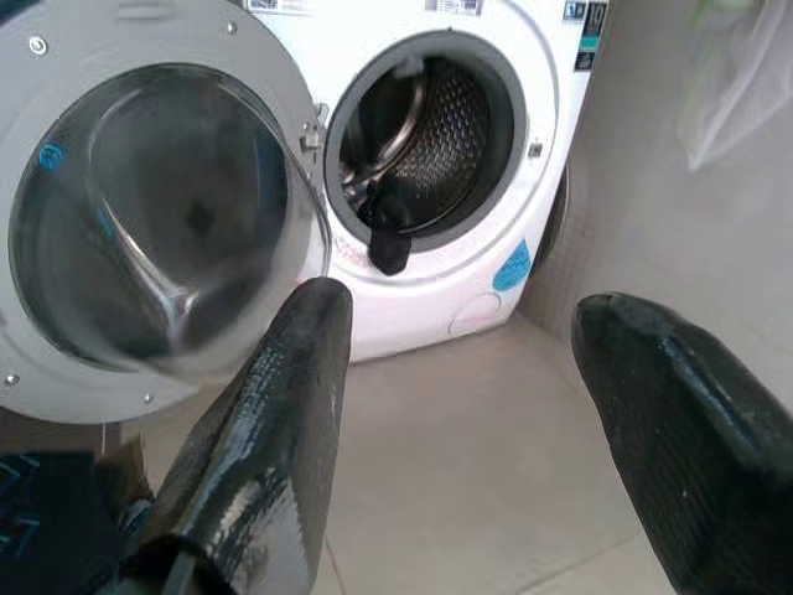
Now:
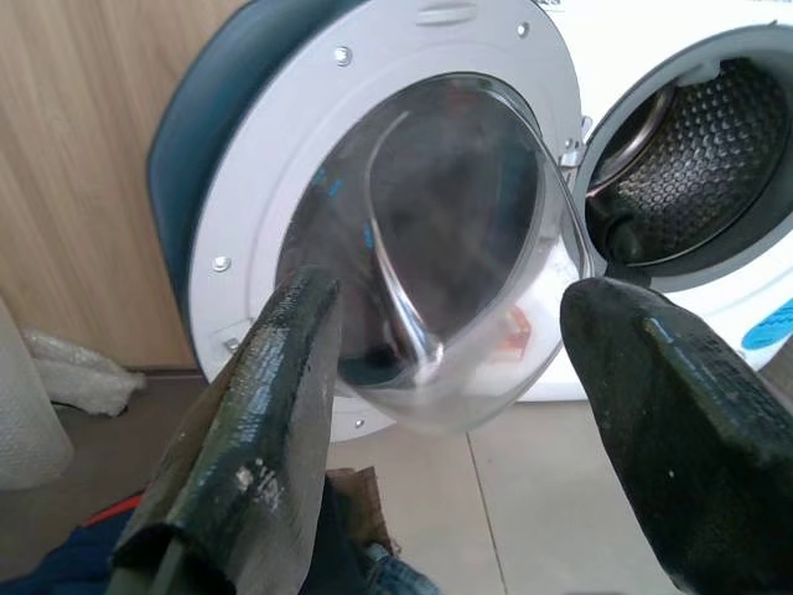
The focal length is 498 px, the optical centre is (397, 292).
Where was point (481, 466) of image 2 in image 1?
hidden
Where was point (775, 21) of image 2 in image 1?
[450, 27]
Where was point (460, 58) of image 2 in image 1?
[171, 51]
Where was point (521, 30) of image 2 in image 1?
[230, 28]
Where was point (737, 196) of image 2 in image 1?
[475, 168]
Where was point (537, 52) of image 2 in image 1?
[251, 47]
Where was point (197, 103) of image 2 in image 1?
out of view
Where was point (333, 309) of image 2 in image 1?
on the gripper
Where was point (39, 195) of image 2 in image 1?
out of view
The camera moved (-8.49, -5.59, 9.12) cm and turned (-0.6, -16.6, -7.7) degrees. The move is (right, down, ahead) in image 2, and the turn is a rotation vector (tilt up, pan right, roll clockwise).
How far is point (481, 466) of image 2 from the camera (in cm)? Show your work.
In image 1: hidden, so can't triangulate
Depth ≈ 80.3 cm
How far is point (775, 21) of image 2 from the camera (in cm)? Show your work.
In image 1: (450, 27)
Lens distortion: small
Corrected for the turn = (450, 27) rotated by (0.6, 16.6, 7.7) degrees = (646, 17)
Disparity in x = 646 - 775 = -129 px
Pixels from centre = 646 - 397 = 249 px
Depth = (focal length * move right - pixels from centre * move ahead) / disparity = (498 * (-8.49) - 249 * 9.12) / (-129) = (-4228.02 - 2270.88) / (-129) = -6498.9 / (-129) = 50.4 cm
